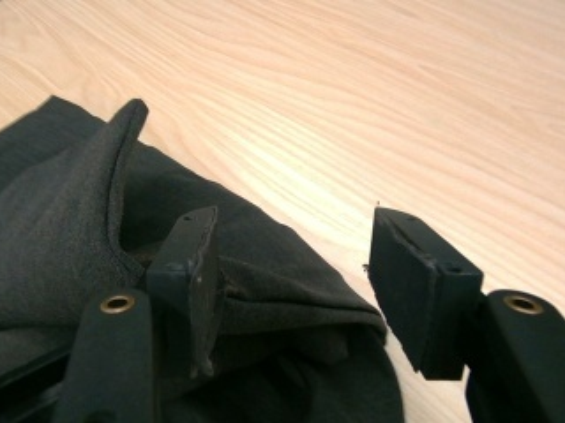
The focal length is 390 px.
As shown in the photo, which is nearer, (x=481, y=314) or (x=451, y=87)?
(x=481, y=314)

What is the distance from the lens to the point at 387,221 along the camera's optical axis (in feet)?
0.311

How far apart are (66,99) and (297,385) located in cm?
27.0

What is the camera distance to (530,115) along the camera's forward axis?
27.9cm

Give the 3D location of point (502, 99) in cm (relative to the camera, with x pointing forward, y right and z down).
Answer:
(28.7, 16.0, -8.2)

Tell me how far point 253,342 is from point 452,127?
202mm

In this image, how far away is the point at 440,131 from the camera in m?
0.271

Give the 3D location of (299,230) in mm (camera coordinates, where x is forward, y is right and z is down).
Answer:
(231, 10, 11)

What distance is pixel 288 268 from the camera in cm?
20.4

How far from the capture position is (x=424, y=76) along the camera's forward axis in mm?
301

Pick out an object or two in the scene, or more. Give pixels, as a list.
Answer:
- garment [20,256]

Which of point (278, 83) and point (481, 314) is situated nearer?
point (481, 314)

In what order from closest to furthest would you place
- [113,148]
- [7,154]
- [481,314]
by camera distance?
[481,314], [113,148], [7,154]

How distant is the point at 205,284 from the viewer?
8.2cm

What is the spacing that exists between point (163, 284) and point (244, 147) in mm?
204

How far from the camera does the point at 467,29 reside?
332 mm

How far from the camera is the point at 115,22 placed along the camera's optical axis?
0.346 m

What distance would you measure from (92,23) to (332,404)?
0.372 metres
